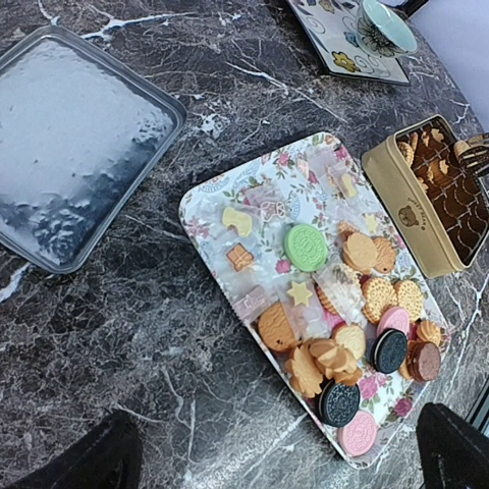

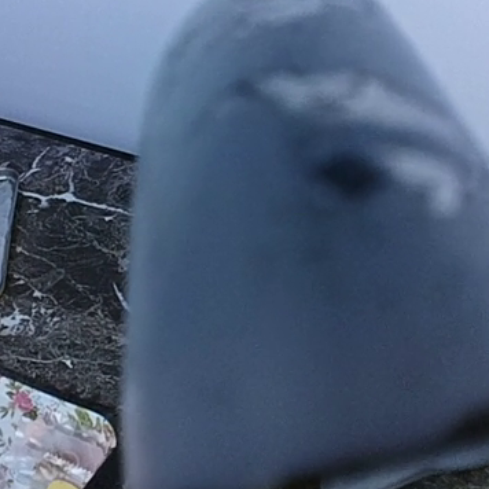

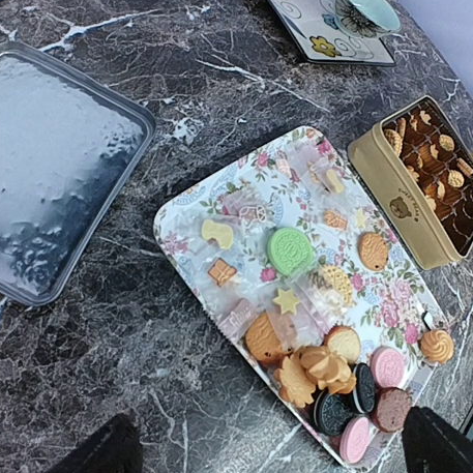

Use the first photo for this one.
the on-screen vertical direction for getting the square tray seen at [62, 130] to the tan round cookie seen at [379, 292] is down
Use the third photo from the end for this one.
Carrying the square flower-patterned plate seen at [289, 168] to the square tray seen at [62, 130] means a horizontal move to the left in the frame.
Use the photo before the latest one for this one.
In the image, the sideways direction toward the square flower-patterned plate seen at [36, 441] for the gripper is left.
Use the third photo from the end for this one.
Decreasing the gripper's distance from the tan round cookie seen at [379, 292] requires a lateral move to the right.
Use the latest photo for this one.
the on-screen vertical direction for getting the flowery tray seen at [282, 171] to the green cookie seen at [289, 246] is down
